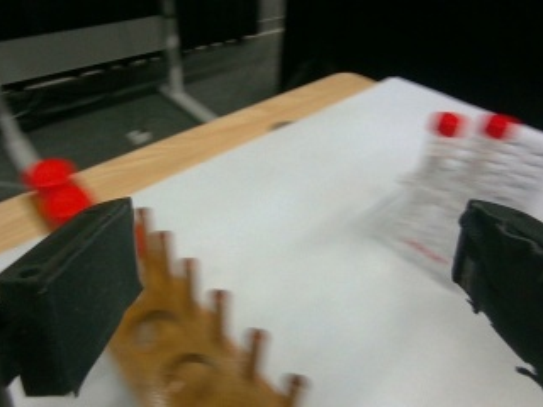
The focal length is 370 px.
Which has more distance from the camera: the rack at 190,351 or the spot at pixel 538,204?
The spot at pixel 538,204

From the camera's viewpoint, is the spot at pixel 194,323 closer in than the spot at pixel 33,345?
Nope

camera to the spot at pixel 387,294 distance pls
Measure in mm.
Roughly 297 millimeters

Depth to the spot at pixel 19,316, please. Measure in mm.
Roughly 58 millimeters

